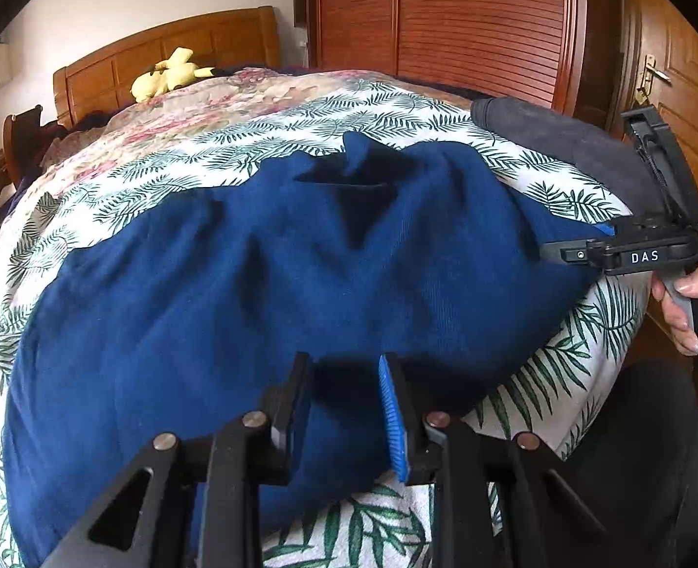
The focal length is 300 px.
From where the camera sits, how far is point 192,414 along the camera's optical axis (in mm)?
112

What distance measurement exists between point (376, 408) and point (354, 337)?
0.113ft

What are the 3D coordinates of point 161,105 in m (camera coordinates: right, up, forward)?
(-0.904, 0.864, 1.048)

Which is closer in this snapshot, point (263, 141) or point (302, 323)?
point (302, 323)

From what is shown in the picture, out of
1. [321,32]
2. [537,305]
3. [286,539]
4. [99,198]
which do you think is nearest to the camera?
[286,539]

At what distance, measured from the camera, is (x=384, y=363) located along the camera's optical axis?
0.373 feet

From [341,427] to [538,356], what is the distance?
13.8 cm

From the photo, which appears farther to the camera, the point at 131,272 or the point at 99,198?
the point at 99,198

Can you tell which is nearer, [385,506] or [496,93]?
[385,506]

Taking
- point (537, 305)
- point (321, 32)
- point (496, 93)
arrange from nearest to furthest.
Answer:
1. point (537, 305)
2. point (496, 93)
3. point (321, 32)

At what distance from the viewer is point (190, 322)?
14.1 centimetres

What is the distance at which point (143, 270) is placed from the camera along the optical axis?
0.207 m

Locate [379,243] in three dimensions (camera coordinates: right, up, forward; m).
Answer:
(0.019, 0.025, 0.181)

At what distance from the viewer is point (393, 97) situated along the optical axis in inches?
23.86

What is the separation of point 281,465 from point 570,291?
20.3cm

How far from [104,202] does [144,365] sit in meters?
0.432

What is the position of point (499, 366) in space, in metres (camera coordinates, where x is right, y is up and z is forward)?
(0.076, -0.042, 0.135)

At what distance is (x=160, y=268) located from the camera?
208 millimetres

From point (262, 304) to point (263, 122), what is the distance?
596 millimetres

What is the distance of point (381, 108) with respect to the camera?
1.878 feet

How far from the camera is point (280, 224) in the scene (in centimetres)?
19.4

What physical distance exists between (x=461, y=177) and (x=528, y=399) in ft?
0.659

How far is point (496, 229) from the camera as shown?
0.642 feet
